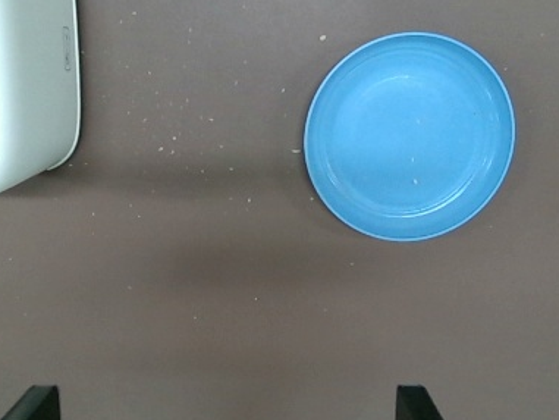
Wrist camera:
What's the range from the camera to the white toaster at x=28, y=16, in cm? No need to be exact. Approx. 41cm
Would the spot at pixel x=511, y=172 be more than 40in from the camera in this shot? No
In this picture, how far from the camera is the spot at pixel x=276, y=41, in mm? Approx. 529mm
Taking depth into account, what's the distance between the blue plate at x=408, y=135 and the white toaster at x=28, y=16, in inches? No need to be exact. Approx. 14in
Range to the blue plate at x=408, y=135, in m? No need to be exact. Approx. 0.55m
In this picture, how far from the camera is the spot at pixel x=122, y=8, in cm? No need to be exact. Approx. 52cm
